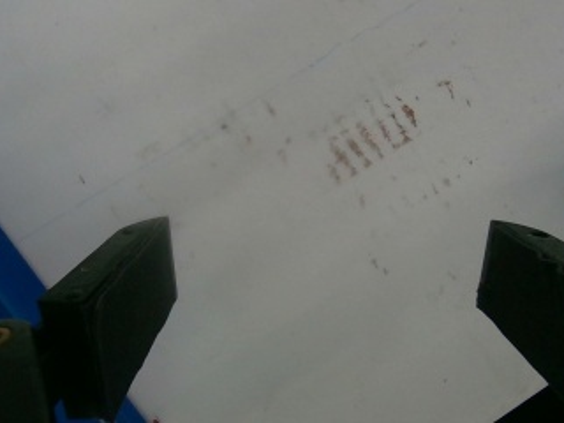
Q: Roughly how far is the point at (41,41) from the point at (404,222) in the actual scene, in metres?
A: 0.257 metres
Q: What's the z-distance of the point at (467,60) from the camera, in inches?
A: 10.3 inches
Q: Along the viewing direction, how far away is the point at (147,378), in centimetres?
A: 25.5 centimetres
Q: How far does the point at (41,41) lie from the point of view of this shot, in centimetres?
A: 22.9 centimetres
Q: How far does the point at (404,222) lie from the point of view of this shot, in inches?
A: 10.5 inches
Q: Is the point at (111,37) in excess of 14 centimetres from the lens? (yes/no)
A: yes
